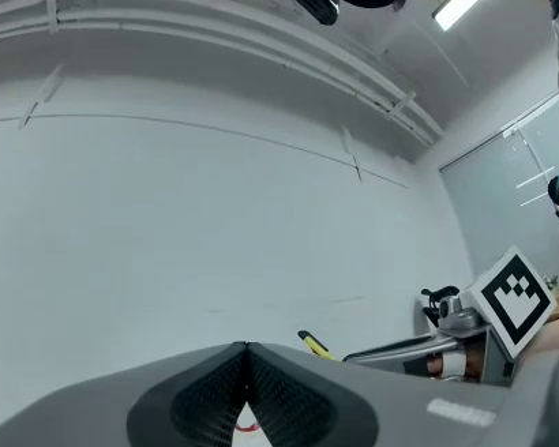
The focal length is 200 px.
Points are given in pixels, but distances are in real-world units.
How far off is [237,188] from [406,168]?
2.309 metres

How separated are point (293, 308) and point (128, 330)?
0.766m

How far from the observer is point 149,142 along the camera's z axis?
0.954 m

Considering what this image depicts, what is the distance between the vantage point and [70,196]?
652 mm

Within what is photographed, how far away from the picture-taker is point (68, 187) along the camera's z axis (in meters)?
0.661

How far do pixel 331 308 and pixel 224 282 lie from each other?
634mm

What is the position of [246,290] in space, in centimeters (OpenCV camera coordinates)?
(-15.0, 31.2, 90.5)

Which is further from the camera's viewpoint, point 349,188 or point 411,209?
point 411,209

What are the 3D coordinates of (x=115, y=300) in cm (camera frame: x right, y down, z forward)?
(-64.2, 29.6, 61.4)

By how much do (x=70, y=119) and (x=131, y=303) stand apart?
1.125 m

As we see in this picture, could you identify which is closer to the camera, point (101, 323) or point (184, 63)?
point (101, 323)

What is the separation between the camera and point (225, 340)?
2.531 ft

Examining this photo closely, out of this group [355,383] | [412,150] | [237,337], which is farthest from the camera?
[412,150]

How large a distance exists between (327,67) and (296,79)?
67.9 cm

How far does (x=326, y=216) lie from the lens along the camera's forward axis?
1.357m

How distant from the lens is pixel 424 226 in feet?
6.912

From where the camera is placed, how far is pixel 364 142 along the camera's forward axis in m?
2.094

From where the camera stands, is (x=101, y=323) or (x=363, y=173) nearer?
(x=101, y=323)

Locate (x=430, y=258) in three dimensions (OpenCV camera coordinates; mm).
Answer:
(1571, 318, 1939)

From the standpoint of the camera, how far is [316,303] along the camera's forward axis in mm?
1068

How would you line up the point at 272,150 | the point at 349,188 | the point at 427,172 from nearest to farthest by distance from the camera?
the point at 272,150 < the point at 349,188 < the point at 427,172

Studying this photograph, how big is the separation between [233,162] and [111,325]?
1025 millimetres

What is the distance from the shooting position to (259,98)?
155.8 cm
